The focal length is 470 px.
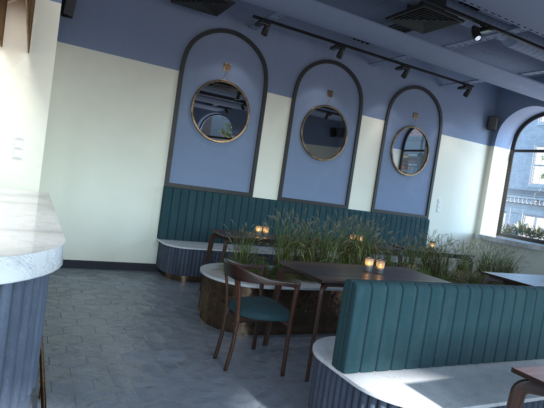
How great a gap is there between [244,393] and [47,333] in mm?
1672

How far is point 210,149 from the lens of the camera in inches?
256

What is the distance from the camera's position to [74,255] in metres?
5.85

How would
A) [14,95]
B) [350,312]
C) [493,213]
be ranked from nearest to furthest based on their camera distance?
[350,312], [14,95], [493,213]

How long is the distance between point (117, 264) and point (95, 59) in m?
2.56

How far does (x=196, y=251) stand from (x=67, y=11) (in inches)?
125

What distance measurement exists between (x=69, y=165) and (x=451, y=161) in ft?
21.1

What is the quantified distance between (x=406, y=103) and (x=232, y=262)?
5.63 m

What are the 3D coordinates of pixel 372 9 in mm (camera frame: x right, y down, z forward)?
(1359, -2621, 6360)

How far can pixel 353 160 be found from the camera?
757cm

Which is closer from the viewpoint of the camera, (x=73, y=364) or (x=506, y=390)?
(x=506, y=390)

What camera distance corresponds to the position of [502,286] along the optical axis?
3103 mm

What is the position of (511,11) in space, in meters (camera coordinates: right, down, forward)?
(2.33, -1.87, 4.57)

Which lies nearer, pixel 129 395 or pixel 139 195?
pixel 129 395

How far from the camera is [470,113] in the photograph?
8679 mm

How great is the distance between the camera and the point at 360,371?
8.44ft

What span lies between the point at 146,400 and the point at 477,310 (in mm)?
2107

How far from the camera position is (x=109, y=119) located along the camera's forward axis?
19.2 ft

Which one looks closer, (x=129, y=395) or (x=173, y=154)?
(x=129, y=395)

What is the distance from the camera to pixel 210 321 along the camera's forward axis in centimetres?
440

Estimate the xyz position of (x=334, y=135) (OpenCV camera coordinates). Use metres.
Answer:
(0.99, -1.08, 7.38)

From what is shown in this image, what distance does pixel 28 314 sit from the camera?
66.9 inches

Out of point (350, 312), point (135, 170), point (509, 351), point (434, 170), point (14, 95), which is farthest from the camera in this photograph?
point (434, 170)
